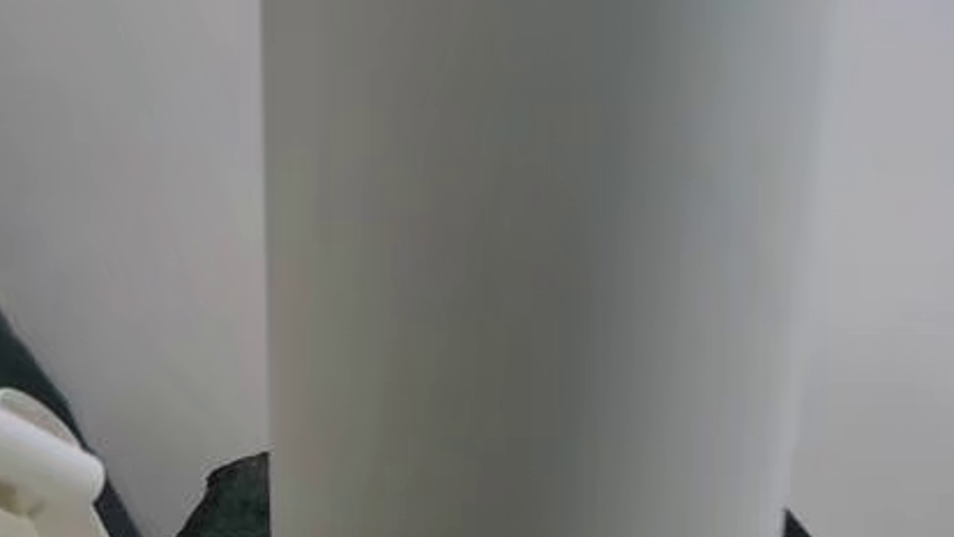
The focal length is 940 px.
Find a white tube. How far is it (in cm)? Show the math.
Location: (547, 54)
Opposite edges: (273, 401), (796, 401)
Apparent size = 796 - 273 = 523 px
True size ≈ 3.2 cm
Depth = focal length × true size / apparent size = 940 × 3.2 / 523 = 5.8 cm
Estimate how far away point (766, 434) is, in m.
0.056
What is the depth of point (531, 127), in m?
0.054
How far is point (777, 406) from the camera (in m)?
0.057
